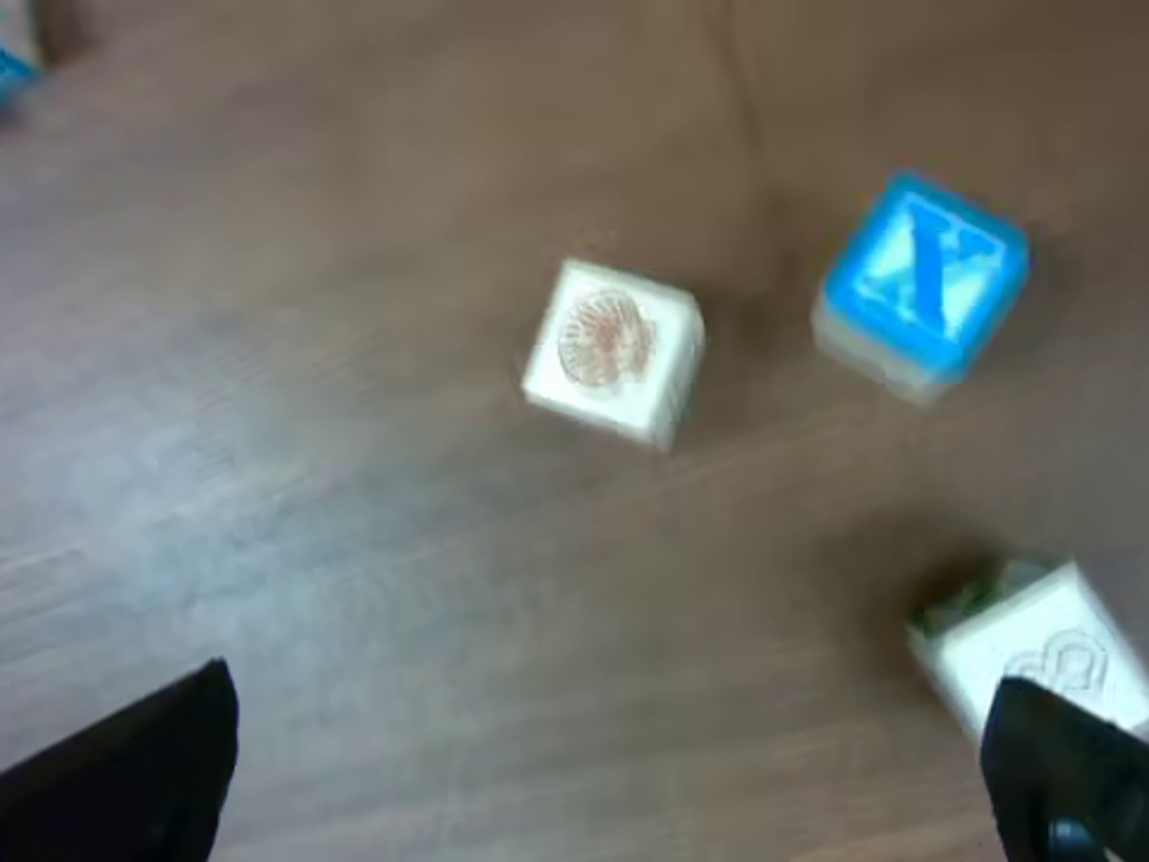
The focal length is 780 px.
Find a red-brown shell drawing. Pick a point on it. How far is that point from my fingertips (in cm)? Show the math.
Where the fingertips would meet: at (608, 714), depth ≈ 9.5 cm
Red-brown shell drawing: at (609, 334), depth ≈ 16.2 cm
Forward = object depth − fingertip depth = 16.2 − 9.5 = 6.7 cm
Right of the fingertips ≈ 0.0 cm
Down from the fingertips ≈ -5.5 cm
Total distance = √(forward² + right² + down²) = √(6.7² + 0.0² + (-5.5)²) = 8.7 cm
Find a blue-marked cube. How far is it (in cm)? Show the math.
Pixel: (929, 274)
Edge pixels: (849, 250), (993, 329)
Span in the image = √((993 − 849)² + (329 − 250)²) = 164 px
Physical span ≈ 3.1 cm
Depth = focal length × physical span / span in the image = 780 × 3.1 / 164 = 14.7 cm
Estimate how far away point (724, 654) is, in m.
0.181
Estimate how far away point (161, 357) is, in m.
0.217
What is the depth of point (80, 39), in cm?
23.3
